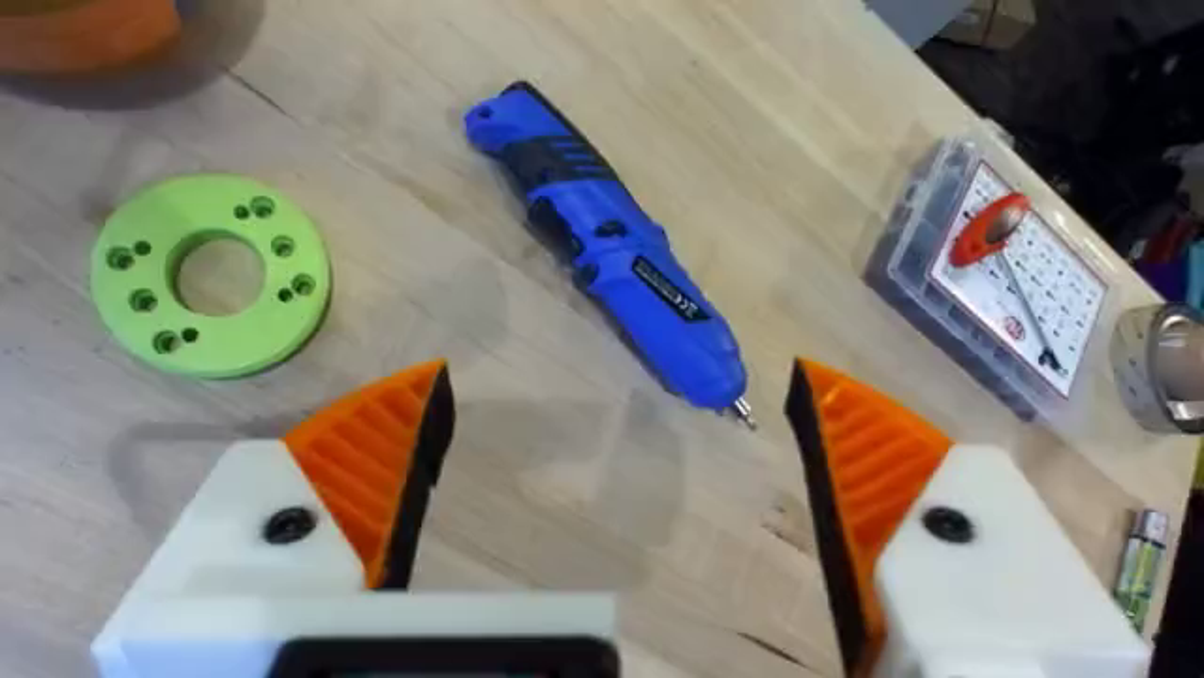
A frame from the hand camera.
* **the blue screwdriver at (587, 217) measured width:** 5.2 cm
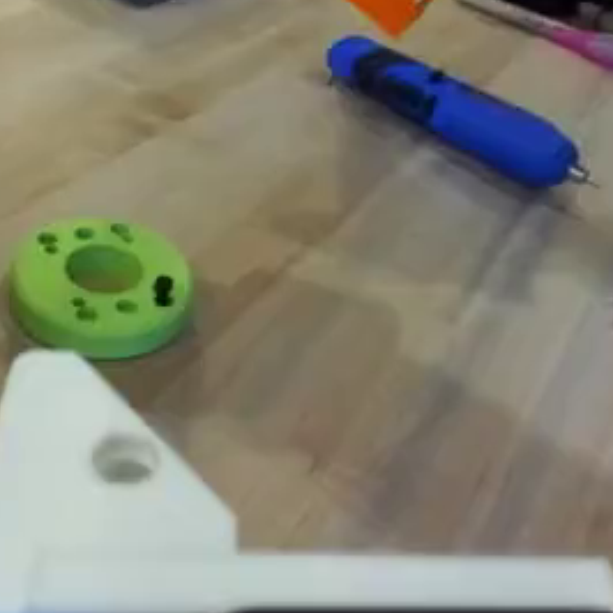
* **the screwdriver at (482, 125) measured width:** 4.4 cm
